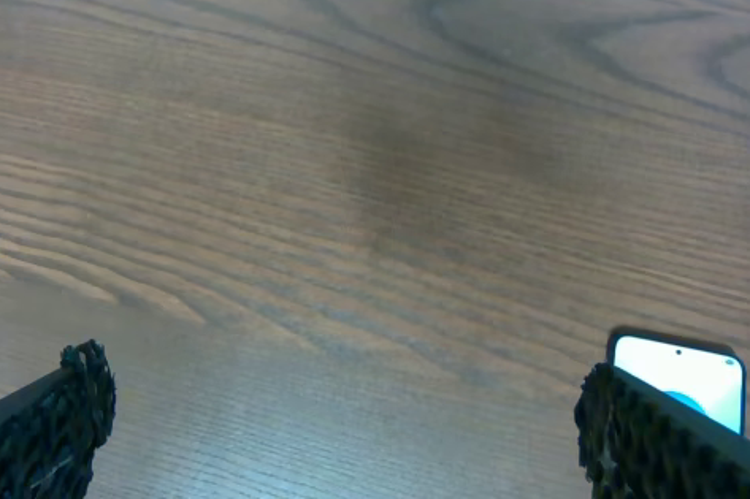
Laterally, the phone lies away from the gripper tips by 204 millimetres right.
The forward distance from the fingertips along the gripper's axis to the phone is 156 millimetres.
